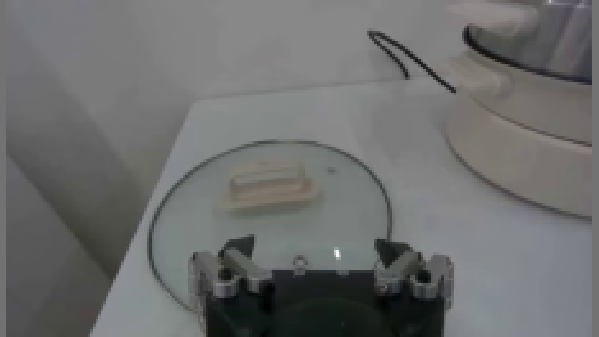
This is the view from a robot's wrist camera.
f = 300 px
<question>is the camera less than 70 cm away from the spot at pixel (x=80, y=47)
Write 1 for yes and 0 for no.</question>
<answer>1</answer>
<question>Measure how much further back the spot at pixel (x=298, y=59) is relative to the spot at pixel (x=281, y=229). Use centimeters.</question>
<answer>25.5 cm</answer>
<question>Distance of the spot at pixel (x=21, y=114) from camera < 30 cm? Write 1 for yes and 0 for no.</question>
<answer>0</answer>
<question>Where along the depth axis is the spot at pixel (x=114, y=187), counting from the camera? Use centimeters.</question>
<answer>69.8 cm</answer>
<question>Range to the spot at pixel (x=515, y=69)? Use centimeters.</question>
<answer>29.5 cm</answer>
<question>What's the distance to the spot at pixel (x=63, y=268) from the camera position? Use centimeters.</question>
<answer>58.0 cm</answer>
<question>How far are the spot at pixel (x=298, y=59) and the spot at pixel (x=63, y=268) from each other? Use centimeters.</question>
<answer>61.2 cm</answer>
